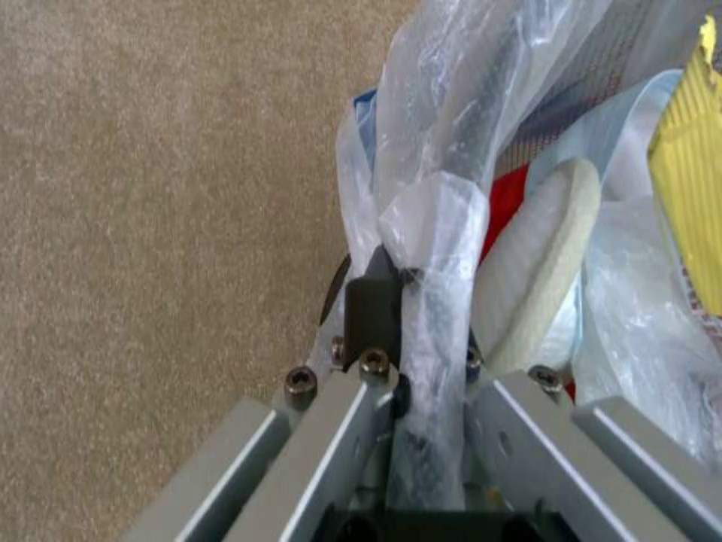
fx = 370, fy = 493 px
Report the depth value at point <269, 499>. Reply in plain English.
It's roughly 63 mm from the lens.
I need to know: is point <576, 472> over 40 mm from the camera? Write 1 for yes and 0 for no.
1
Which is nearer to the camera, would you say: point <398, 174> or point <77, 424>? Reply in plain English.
Point <398, 174> is nearer.
